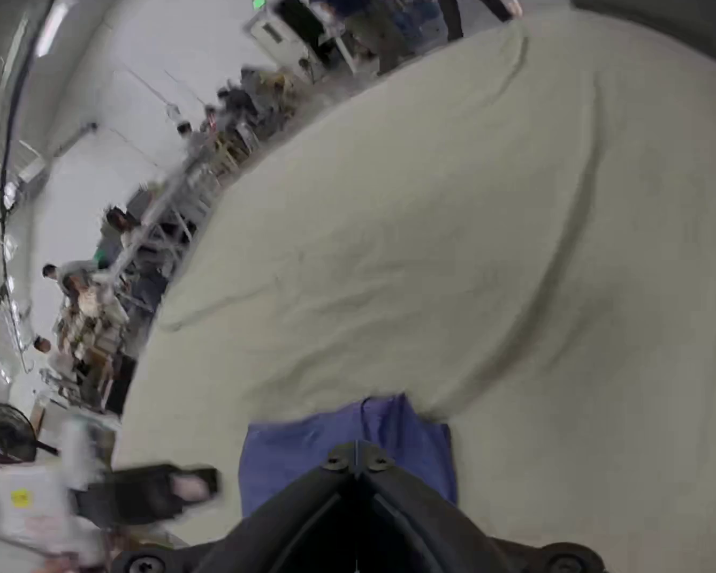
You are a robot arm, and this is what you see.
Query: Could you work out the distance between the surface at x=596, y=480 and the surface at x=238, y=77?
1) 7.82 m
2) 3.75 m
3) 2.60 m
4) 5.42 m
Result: 1)
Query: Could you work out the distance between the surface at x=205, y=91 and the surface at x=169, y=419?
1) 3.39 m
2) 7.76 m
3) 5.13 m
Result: 2)
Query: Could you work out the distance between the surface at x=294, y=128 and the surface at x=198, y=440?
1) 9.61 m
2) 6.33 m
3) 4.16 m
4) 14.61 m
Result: 3)
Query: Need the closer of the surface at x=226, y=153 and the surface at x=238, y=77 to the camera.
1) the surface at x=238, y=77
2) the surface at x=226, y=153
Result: 2)
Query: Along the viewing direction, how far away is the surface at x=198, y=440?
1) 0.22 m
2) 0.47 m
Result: 2)
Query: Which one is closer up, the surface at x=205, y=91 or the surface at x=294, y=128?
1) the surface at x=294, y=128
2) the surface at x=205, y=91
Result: 1)
